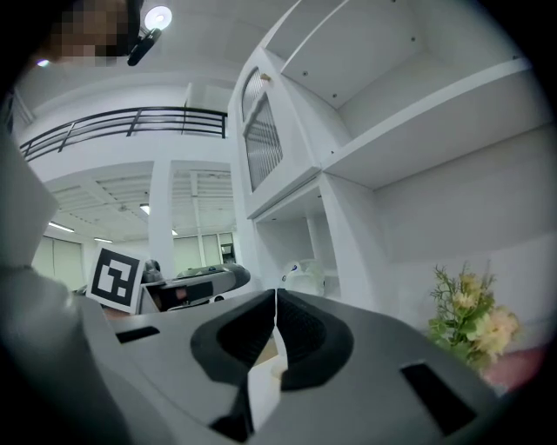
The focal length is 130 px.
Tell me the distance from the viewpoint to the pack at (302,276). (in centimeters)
I'd estimate 28.5 centimetres.
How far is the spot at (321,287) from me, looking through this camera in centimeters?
Estimated at 28.9 centimetres.
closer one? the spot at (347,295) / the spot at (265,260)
The spot at (347,295), I think.
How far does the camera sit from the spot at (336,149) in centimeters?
The camera is 23.0 centimetres from the spot at (336,149).
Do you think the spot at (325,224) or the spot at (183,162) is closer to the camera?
I'd say the spot at (325,224).
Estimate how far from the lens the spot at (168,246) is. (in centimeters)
The depth is 114.0 centimetres.
